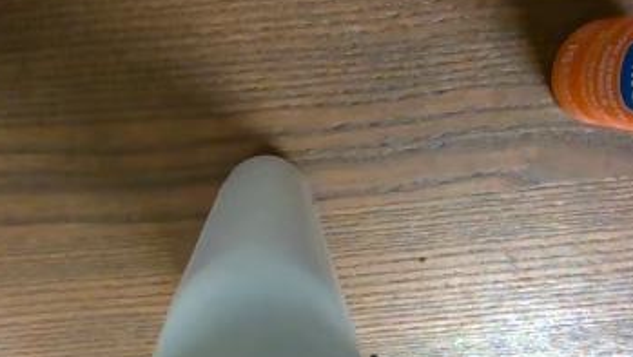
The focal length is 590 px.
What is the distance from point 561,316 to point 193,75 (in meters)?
0.127

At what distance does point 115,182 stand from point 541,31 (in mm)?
122

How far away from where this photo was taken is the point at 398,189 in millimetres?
169

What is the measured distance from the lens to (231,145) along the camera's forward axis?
0.161 m

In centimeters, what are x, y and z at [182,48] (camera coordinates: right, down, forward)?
(-3.6, -3.5, 15.4)

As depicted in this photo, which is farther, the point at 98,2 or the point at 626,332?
the point at 626,332

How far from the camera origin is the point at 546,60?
166 mm

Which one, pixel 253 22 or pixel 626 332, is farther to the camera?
pixel 626 332

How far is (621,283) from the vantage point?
18.2cm

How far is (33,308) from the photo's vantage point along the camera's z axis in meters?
0.163

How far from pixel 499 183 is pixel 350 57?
0.055m

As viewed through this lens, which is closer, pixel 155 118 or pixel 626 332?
pixel 155 118

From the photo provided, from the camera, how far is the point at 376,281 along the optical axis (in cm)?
17.3

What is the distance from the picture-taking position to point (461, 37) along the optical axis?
0.533 ft

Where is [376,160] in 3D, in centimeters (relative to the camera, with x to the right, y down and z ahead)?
(1.6, -0.5, 16.6)

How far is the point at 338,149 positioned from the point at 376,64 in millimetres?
25

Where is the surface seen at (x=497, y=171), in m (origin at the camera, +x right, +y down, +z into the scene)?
(0.049, -0.002, 0.171)

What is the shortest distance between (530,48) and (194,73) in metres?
0.089

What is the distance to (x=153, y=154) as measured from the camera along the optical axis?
15.9cm

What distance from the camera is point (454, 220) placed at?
0.565ft

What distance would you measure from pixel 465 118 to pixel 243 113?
6.0cm
